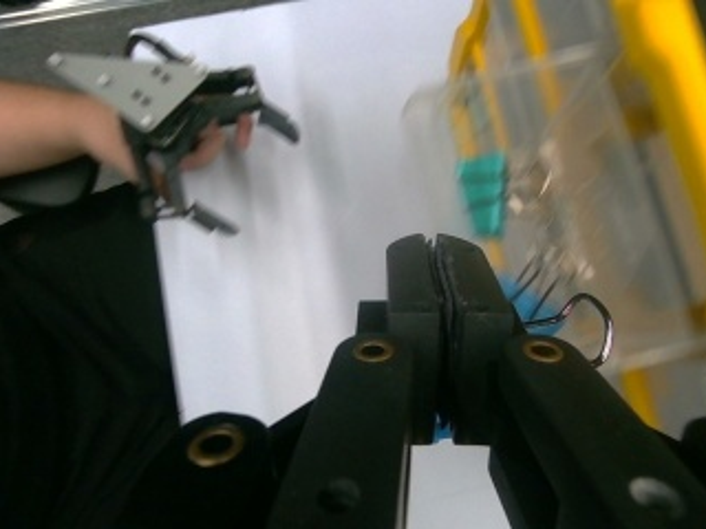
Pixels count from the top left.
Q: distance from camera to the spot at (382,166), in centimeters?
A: 48.7 centimeters.
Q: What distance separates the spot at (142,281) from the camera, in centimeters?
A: 53.1 centimeters.
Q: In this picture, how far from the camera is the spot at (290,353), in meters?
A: 0.461 meters.
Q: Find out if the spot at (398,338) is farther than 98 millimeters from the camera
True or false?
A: False.
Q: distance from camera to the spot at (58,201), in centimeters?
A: 50.4 centimeters.
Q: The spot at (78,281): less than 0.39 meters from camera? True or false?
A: False.
